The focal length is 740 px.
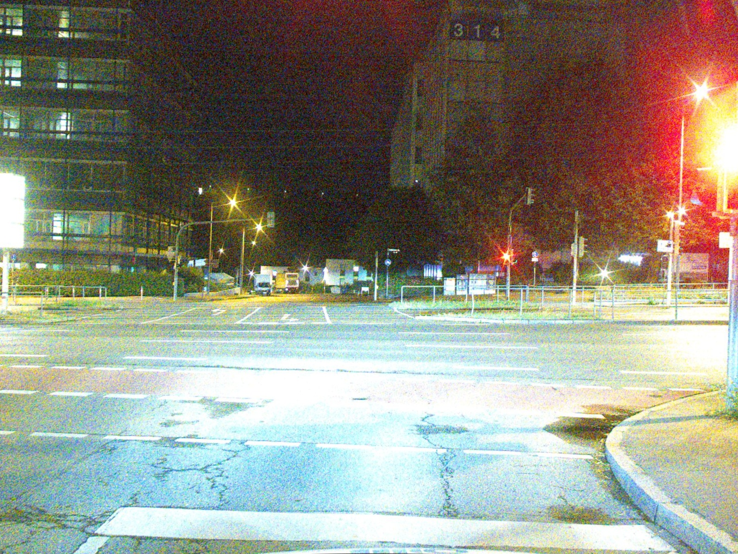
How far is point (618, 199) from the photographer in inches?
2009

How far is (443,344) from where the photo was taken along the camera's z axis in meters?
17.2

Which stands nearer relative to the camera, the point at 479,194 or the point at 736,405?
the point at 736,405

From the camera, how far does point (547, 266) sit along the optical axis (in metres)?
62.4

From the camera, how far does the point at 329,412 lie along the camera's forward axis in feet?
28.4

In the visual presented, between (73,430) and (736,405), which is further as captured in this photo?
(736,405)

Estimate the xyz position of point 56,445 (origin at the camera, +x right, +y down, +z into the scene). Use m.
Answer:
(-2.79, 1.43, 6.65)

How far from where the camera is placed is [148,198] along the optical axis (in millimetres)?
63290

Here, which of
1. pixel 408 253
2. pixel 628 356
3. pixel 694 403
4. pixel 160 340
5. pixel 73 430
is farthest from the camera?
pixel 408 253

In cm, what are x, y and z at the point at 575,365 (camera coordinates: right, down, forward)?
(387, 158, 1398)

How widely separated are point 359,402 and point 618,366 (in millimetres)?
6541

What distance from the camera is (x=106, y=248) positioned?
5905cm

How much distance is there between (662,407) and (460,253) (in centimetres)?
4248

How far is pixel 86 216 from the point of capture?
60035mm

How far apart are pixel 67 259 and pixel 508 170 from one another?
1394 inches

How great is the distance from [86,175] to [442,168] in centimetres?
2804

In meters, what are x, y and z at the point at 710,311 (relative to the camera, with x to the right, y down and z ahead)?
(13.09, 1.27, 28.58)

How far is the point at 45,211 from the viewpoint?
2315 inches

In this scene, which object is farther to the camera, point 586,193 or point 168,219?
point 168,219

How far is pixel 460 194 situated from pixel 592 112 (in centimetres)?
1138

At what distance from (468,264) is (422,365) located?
50775mm

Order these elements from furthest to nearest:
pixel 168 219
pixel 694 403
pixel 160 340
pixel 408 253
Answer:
pixel 168 219, pixel 408 253, pixel 160 340, pixel 694 403

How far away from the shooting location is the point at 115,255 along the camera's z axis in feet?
191
